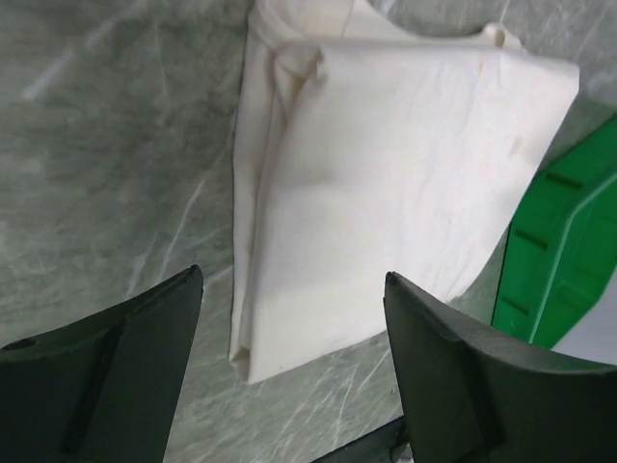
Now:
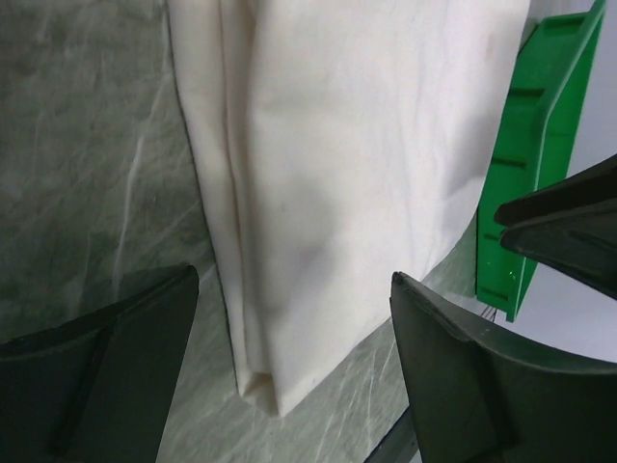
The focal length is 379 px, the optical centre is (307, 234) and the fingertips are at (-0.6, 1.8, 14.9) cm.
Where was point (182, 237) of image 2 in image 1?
[214, 244]
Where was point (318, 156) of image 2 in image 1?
[317, 215]
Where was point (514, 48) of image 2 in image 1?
[540, 151]
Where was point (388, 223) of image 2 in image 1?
[373, 270]
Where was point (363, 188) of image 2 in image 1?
[355, 241]
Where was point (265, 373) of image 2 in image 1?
[247, 349]
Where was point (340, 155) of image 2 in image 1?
[337, 217]
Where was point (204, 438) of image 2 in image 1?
[196, 380]
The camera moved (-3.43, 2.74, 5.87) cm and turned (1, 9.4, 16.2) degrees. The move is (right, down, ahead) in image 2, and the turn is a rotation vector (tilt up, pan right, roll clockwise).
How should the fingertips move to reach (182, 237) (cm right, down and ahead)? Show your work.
In image 1: (214, 244)
Lens distortion: small
With the camera's turn undone = (214, 244) rotated by (-1, -9.4, -16.2) degrees = (153, 287)
Disparity in y = 287 - 237 = 50 px
Pixels from centre = 287 - 234 = 53 px
Depth = (focal length · move down - pixels from centre · move ahead) / disparity = (379 · 2.74 - 53 · 5.87) / 50 = (1038.46 - 311.11) / 50 = 727.35 / 50 = 14.5 cm
Right of the camera = (x - centre x) · depth / focal length = (182 - 307) · 14.5 / 379 = -4.8 cm
Down from the camera = (y - centre y) · depth / focal length = (237 - 234) · 14.5 / 379 = 0.1 cm
From the fingertips = (right, down, depth) - fingertips = (-4.8, 0.1, 14.5) - (-0.6, 1.8, 14.9) = (-4.2, -1.7, -0.4) cm
Would closing now pinch that exact spot? maybe
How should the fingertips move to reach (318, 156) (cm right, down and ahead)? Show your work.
In image 1: (317, 215)
Lens distortion: small
With the camera's turn undone = (317, 215) rotated by (-1, -9.4, -16.2) degrees = (250, 228)
Disparity in y = 228 - 156 = 72 px
Pixels from centre = 228 - 234 = -6 px
Depth = (focal length · move down - pixels from centre · move ahead) / disparity = (379 · 2.74 - (-6) · 5.87) / 72 = (1038.46 - (-35.22)) / 72 = 1073.68 / 72 = 14.9 cm
Right of the camera = (x - centre x) · depth / focal length = (318 - 307) · 14.9 / 379 = 0.4 cm
Down from the camera = (y - centre y) · depth / focal length = (156 - 234) · 14.9 / 379 = -3.1 cm
From the fingertips = (right, down, depth) - fingertips = (0.4, -3.1, 14.9) - (-0.6, 1.8, 14.9) = (1.0, -4.9, 0.0) cm
Would closing now pinch that exact spot? no
